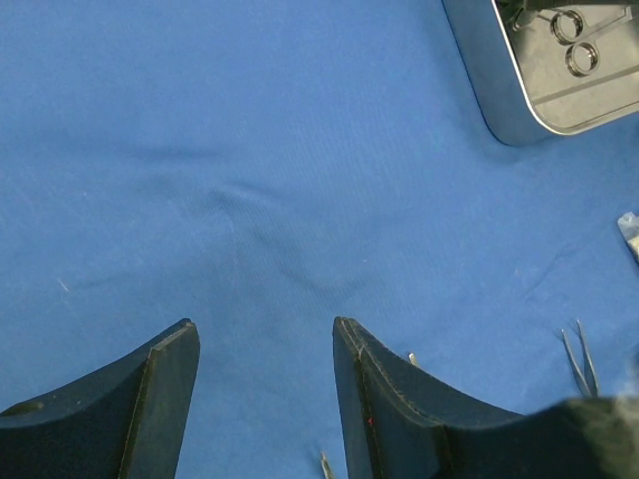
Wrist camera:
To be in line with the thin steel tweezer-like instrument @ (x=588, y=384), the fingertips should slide 22.7 cm to the right.
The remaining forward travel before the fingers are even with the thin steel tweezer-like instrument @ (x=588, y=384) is 5.7 cm.
